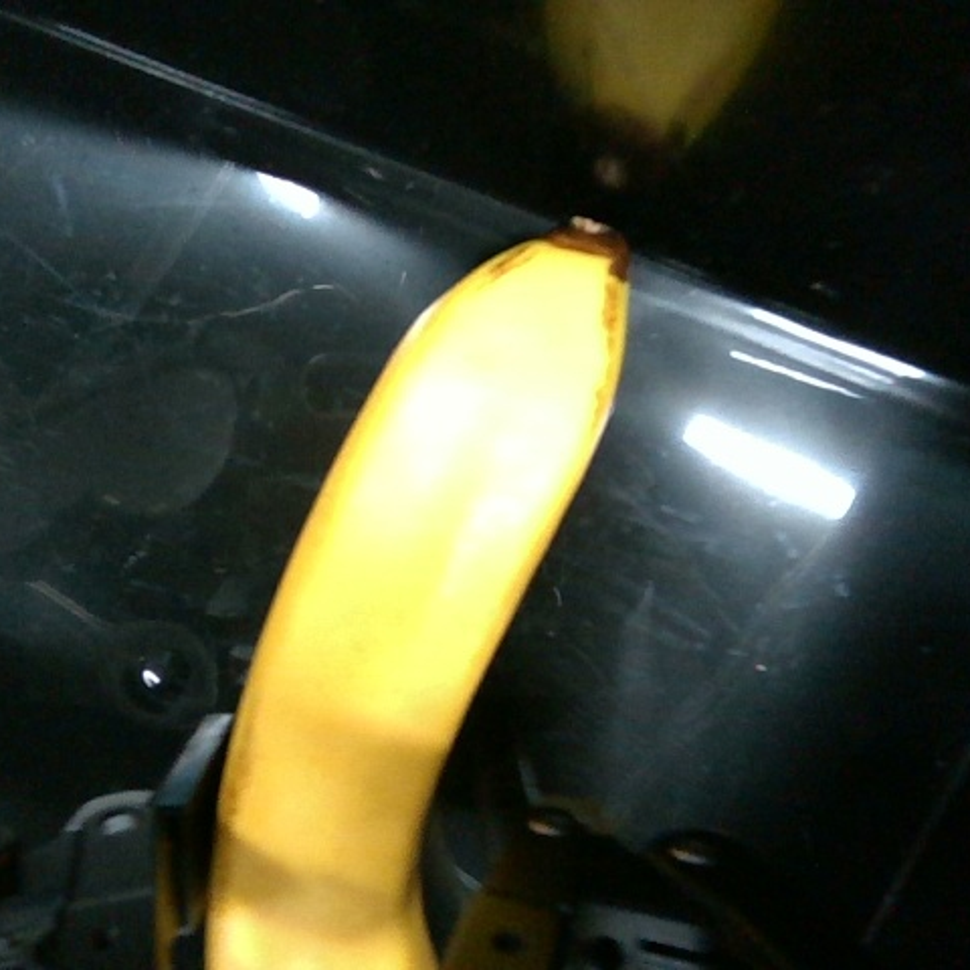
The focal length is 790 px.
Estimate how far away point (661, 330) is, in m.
0.136
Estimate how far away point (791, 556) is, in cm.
13.8
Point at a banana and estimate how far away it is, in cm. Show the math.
Location: (439, 548)
Edges: (290, 562), (506, 629)
Apparent size = sqrt((506 - 290)**2 + (629 - 562)**2) = 226 px
Physical size ~ 3.4 cm
Distance from the camera = focal length * physical size / apparent size = 790 * 3.4 / 226 = 11.9 cm
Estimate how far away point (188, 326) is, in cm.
14.4
